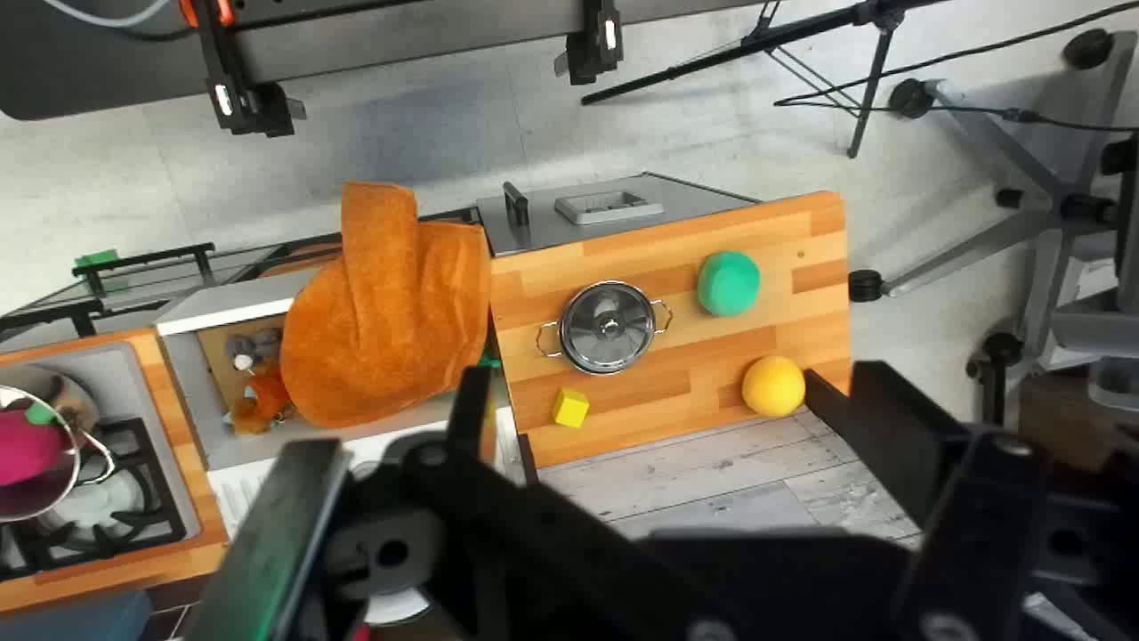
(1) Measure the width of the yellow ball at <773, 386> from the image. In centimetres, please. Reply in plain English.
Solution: For the yellow ball at <773, 386>, the width is 6.9 centimetres.
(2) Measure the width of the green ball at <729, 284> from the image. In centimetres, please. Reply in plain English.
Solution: For the green ball at <729, 284>, the width is 6.6 centimetres.
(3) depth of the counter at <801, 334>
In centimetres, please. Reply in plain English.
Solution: The counter at <801, 334> sits 74.0 centimetres from the camera.
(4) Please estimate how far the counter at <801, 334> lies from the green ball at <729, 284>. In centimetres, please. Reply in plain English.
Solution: The straight-line distance between the counter at <801, 334> and the green ball at <729, 284> is 12.3 centimetres.
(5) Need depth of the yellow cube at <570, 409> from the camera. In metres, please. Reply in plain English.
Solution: The range from the camera to the yellow cube at <570, 409> is 0.704 metres.
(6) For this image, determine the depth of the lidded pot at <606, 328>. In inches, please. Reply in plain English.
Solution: In this image, the depth of the lidded pot at <606, 328> is roughly 26.8 inches.
